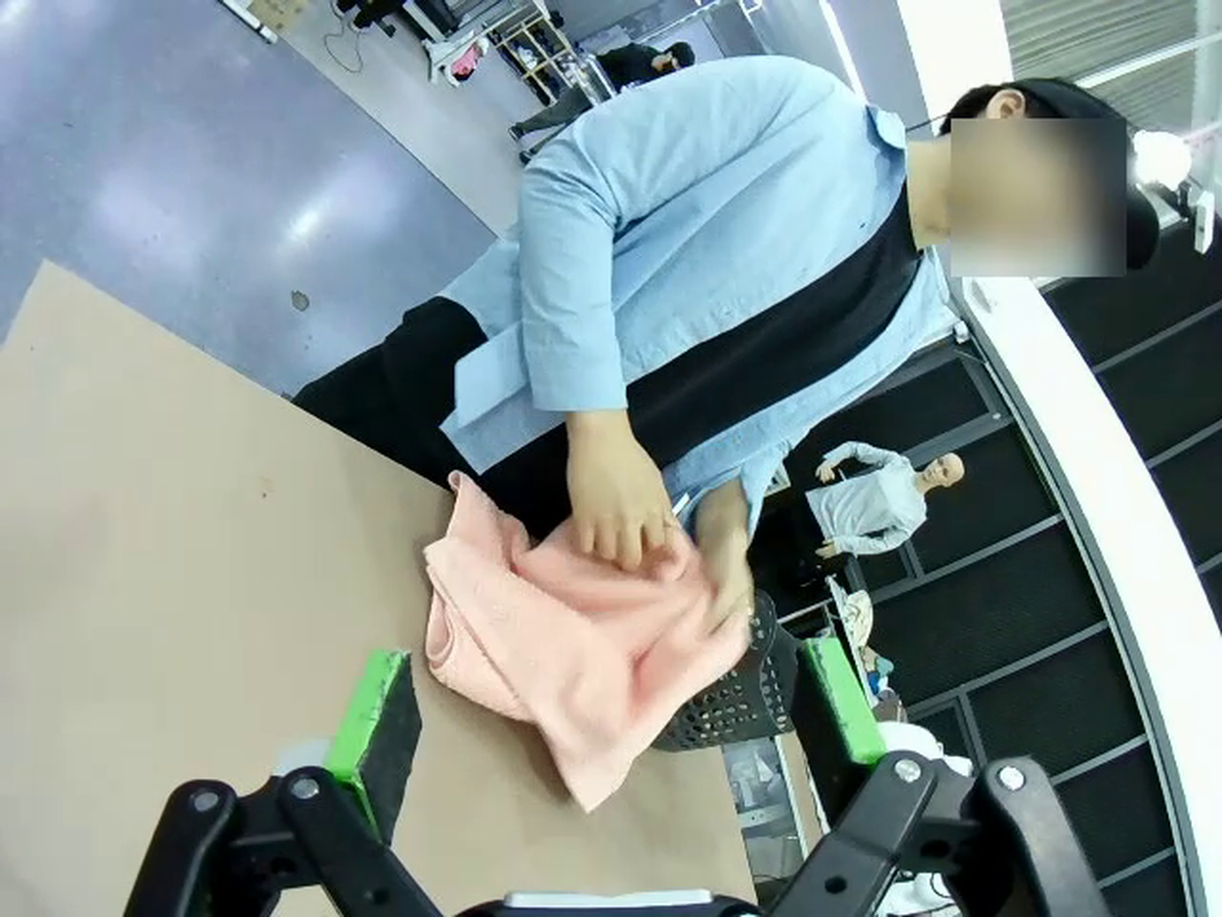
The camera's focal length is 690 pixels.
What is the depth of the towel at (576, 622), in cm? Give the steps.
Real size: about 32.3 cm
Edge pixels: (453, 512), (675, 711)
Apparent size = sqrt((675 - 453)^2 + (711 - 512)^2) = 298 px
Depth = focal length * real size / apparent size = 690 * 32.3 / 298 = 74.8 cm
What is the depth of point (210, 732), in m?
0.393
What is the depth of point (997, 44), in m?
2.941
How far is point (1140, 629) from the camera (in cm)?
348.9
